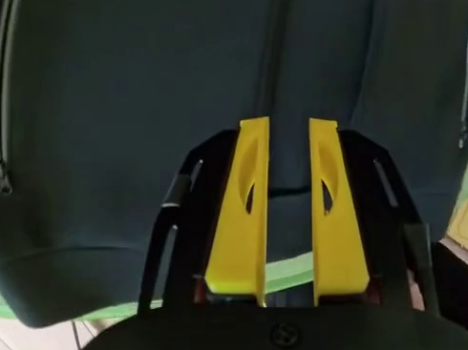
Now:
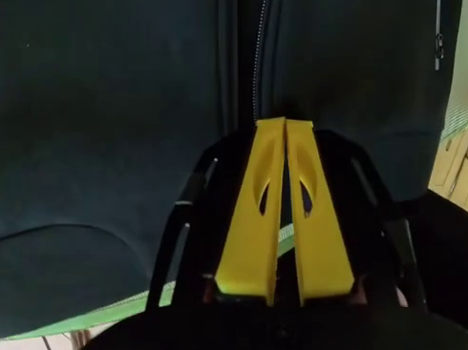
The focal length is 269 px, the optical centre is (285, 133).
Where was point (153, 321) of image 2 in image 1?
on the gripper
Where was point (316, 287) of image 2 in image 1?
on the gripper
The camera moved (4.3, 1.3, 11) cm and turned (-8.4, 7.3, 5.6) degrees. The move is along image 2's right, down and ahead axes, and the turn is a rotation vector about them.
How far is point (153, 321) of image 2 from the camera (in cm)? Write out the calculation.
Match in image 1: it moves with the camera, so can't triangulate
Depth by eye ≈ 4.7 cm
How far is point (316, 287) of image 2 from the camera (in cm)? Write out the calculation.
Match in image 1: it moves with the camera, so can't triangulate
Depth by eye ≈ 6.4 cm
